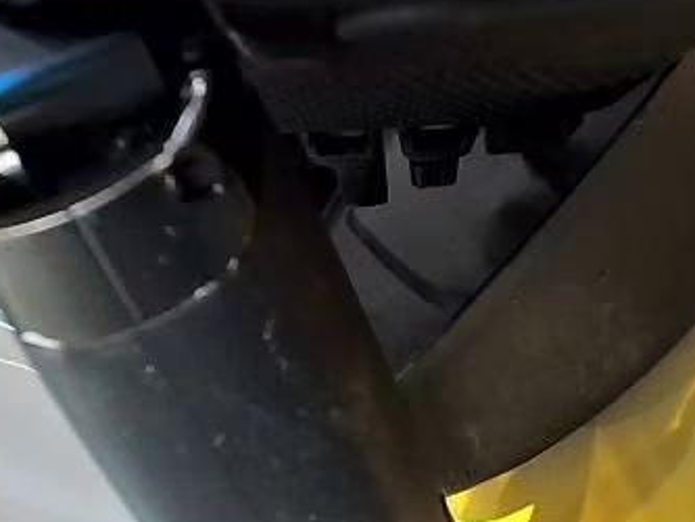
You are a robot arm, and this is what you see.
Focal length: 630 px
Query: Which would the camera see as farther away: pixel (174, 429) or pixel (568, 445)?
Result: pixel (568, 445)
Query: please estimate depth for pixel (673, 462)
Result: 0.11 meters
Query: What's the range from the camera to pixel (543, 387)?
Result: 0.12 meters
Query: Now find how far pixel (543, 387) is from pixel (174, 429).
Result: 0.08 meters
